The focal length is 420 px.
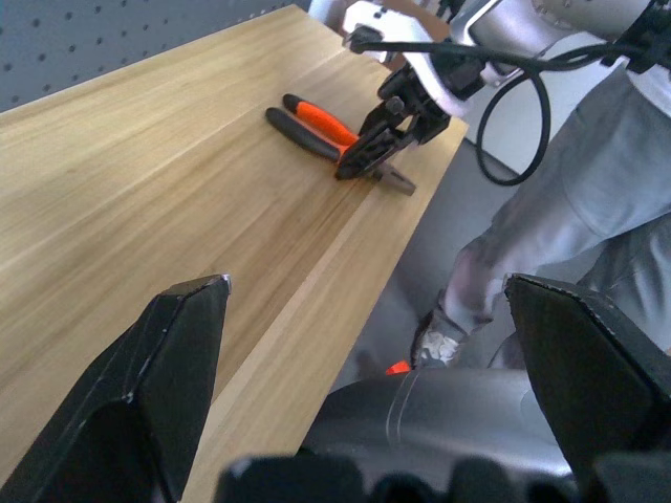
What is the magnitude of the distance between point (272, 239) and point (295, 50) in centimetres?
28.5

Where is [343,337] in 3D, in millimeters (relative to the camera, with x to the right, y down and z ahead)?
(5, 56, 279)

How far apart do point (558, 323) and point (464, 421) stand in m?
0.285

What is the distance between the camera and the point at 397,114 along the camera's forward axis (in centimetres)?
33.0

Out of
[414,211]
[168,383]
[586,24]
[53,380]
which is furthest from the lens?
[414,211]

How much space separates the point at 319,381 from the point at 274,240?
0.355 feet

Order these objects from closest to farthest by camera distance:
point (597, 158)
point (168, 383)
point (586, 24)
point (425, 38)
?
1. point (168, 383)
2. point (586, 24)
3. point (425, 38)
4. point (597, 158)

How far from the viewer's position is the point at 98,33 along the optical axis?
1.011 feet

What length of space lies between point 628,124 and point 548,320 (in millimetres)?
700

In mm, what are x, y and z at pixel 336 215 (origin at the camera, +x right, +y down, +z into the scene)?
(1, -32, 347)

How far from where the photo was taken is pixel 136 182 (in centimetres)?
28.9

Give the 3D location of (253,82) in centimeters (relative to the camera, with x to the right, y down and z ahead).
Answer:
(-8.2, -17.2, 41.3)

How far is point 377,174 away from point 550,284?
1.019ft

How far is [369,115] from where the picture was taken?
36.4 centimetres

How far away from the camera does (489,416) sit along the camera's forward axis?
0.328 metres

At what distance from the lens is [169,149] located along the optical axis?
0.318 m

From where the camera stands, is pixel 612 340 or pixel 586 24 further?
pixel 586 24

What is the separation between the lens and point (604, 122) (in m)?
0.657

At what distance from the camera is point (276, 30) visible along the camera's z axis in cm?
49.0

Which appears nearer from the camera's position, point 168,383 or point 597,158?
point 168,383

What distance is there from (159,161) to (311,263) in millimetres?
137

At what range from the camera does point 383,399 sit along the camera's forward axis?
392mm

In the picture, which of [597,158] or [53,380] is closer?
[53,380]
